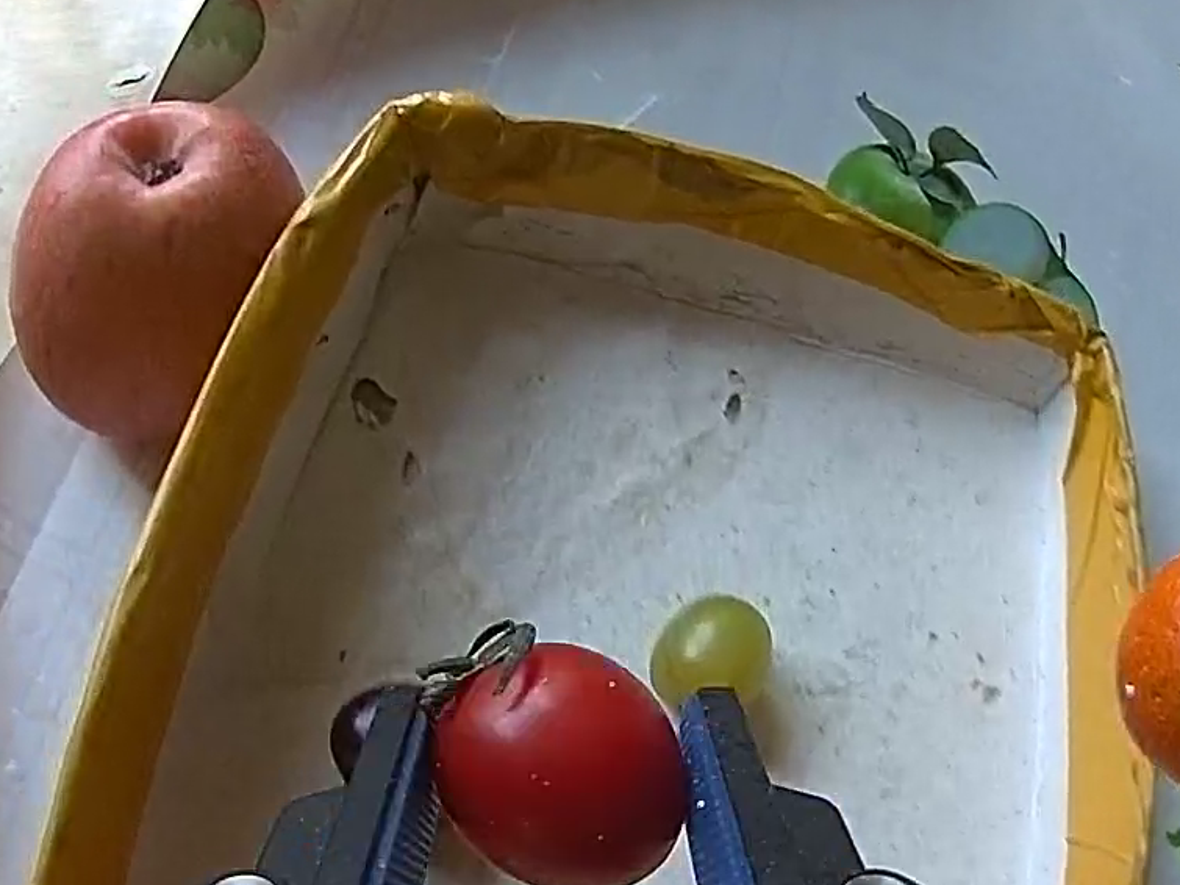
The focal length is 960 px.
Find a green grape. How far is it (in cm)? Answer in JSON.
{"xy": [721, 638], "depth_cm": 18.4}
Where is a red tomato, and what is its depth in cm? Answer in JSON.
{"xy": [555, 757], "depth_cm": 10.5}
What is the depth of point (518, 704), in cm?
10.8
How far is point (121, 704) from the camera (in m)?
0.144
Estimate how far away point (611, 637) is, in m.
0.202
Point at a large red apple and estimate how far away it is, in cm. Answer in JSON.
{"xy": [147, 229], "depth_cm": 16.3}
